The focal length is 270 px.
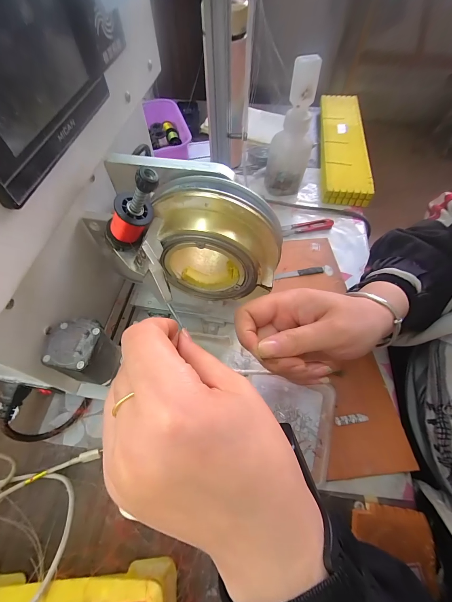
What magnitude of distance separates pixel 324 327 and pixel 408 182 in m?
2.41

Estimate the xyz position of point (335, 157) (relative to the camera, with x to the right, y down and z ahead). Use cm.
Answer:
(21.0, -27.4, 50.8)

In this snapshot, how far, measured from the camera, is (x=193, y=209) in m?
0.20

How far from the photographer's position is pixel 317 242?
43.0 cm

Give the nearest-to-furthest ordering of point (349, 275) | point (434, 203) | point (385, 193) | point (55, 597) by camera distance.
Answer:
point (55, 597) < point (434, 203) < point (349, 275) < point (385, 193)

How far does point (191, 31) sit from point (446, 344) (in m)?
0.96

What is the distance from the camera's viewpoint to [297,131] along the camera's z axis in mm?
404

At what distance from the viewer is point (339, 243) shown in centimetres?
43.3

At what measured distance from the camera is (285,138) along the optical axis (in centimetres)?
42.1

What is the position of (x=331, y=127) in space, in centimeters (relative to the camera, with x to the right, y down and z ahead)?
(22.7, -37.6, 57.3)

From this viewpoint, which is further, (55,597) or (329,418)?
(329,418)

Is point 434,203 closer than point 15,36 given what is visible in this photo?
No

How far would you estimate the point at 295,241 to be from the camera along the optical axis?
0.43 metres

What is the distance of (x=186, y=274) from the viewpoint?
9.66 inches

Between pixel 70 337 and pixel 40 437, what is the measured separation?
0.13m

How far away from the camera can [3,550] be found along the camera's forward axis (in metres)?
0.25

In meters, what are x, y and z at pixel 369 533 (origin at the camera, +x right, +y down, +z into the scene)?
(0.130, 0.210, 0.240)

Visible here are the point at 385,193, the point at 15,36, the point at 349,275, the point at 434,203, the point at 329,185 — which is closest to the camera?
the point at 15,36

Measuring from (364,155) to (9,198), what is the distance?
0.57 metres

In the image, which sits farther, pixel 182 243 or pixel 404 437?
pixel 404 437

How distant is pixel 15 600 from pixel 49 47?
35.4cm

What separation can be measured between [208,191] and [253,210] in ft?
0.11

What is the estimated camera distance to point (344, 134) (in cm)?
55.6
